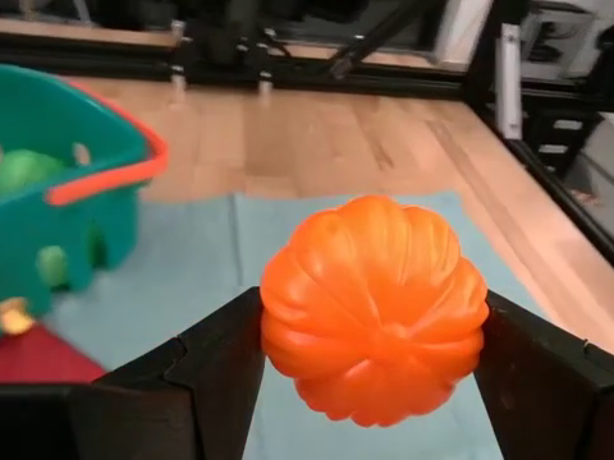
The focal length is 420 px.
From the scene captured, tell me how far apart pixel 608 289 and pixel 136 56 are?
58.4 cm

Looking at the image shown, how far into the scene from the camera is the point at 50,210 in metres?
0.21

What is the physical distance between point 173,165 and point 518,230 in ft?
1.09

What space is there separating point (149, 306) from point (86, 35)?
0.49 metres

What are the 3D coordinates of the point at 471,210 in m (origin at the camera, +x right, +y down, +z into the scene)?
(0.160, -0.019, 0.395)

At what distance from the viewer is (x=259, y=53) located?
0.56 metres

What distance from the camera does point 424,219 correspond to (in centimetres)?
9.3

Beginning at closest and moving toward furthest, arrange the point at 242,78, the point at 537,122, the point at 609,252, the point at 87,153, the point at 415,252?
the point at 415,252 → the point at 87,153 → the point at 609,252 → the point at 242,78 → the point at 537,122

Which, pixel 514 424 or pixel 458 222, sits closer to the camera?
pixel 514 424

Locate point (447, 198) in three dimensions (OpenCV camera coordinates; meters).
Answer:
(0.137, -0.030, 0.396)

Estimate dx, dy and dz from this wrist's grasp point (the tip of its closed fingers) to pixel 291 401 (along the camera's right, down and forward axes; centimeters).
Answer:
(-2.5, 7.5, 12.1)

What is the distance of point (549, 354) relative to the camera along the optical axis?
65mm

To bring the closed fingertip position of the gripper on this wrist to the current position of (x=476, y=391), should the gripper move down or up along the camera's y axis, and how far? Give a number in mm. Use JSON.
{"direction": "down", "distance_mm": 78}

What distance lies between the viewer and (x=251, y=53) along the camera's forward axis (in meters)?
0.54

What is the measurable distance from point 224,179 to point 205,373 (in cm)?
33.6

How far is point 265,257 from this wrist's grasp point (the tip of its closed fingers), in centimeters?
21.1

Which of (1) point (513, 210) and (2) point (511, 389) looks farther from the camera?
(1) point (513, 210)

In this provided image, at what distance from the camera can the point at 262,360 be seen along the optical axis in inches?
3.69

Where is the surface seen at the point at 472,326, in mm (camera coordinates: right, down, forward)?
(36, 21, 88)

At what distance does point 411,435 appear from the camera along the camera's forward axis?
22.1 cm

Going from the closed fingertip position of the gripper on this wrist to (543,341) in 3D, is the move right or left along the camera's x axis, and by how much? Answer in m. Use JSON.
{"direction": "right", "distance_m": 0.025}

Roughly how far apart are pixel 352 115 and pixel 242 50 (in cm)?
16.3

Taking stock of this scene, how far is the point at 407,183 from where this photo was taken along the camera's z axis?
0.42 metres

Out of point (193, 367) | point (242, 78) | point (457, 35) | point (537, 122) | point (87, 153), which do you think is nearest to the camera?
point (193, 367)

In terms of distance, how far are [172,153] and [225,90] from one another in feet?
0.52

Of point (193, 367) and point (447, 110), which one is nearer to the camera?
point (193, 367)

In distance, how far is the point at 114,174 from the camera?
0.23 metres
